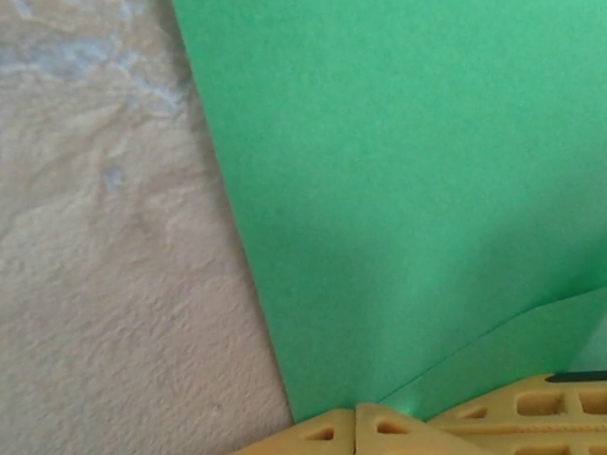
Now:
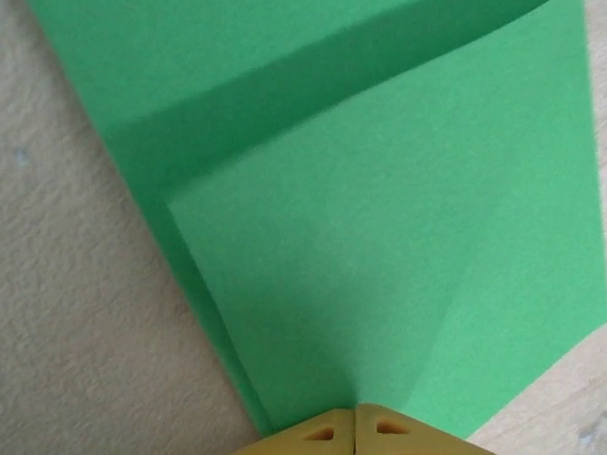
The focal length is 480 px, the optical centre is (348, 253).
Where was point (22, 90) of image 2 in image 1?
[232, 365]
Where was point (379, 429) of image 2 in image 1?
on the gripper
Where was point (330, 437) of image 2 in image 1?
on the gripper
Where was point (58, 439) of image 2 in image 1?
out of view
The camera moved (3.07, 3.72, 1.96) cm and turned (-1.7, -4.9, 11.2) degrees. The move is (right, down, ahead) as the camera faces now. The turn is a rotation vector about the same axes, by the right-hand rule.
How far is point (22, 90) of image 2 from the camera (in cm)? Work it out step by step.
Same point in image 1: (232, 365)
Lens distortion: small
Without the rotation = (232, 365) rotated by (1.7, 4.9, -11.2) degrees = (297, 365)
Disparity in x = 297 - 22 = 275 px
Pixels from centre = 297 - 348 = -51 px
Depth = (focal length * move right - pixels from centre * move ahead) / disparity = (480 * 3.07 - (-51) * 1.96) / 275 = (1473.6 - (-99.96)) / 275 = 1573.56 / 275 = 5.7 cm
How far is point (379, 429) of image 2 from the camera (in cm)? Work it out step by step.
Same point in image 1: it moves with the camera, so can't triangulate
Depth ~ 8.2 cm
